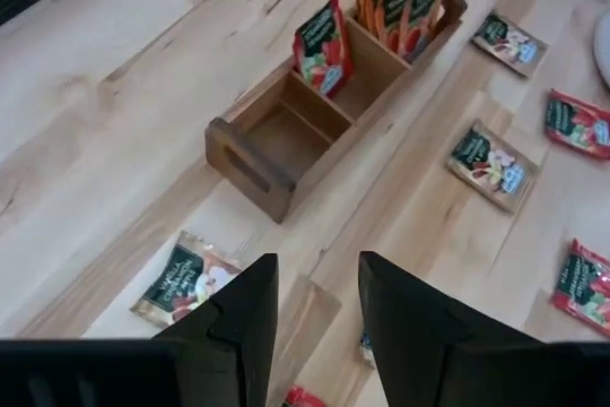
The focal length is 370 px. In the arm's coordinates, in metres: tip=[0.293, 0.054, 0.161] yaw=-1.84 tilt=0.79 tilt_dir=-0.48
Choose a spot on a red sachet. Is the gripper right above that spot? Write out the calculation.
Red sachet: at (598, 294)
Where the gripper would land: (254, 328)
Gap right in the picture ~ 0.289 m
Gap up in the picture ~ 0.032 m
Picture right, in the arm's axes = (cos(yaw), sin(yaw)) = (cos(-1.84), sin(-1.84)) = (-0.266, -0.964)
Picture up, in the arm's axes = (-sin(yaw), cos(yaw)) = (0.964, -0.266)
Move = gap right * picture right + gap up * picture up = 0.289 * (-0.266, -0.964) + 0.032 * (0.964, -0.266) = (-0.046, -0.287) m
Target = tip + move = (0.293, 0.054) + (-0.046, -0.287) = (0.247, -0.233) m
Length of the move = sqrt((-0.046)**2 + (-0.287)**2) = 0.291 m
Lined up (within 0.02 m)? 0.291 >= 0.02, so no
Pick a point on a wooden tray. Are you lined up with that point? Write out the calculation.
Wooden tray: at (287, 131)
Where the gripper would land: (254, 328)
Gap right in the picture ~ 0.018 m
Gap up in the picture ~ 0.155 m
Picture right, in the arm's axes = (cos(yaw), sin(yaw)) = (cos(-1.84), sin(-1.84)) = (-0.266, -0.964)
Picture up, in the arm's axes = (-sin(yaw), cos(yaw)) = (0.964, -0.266)
Move = gap right * picture right + gap up * picture up = 0.018 * (-0.266, -0.964) + 0.155 * (0.964, -0.266) = (0.145, -0.059) m
Target = tip + move = (0.293, 0.054) + (0.145, -0.059) = (0.438, -0.005) m
Length of the move = sqrt(0.145**2 + (-0.059)**2) = 0.157 m
Lined up (within 0.02 m)? 0.157 >= 0.02, so no
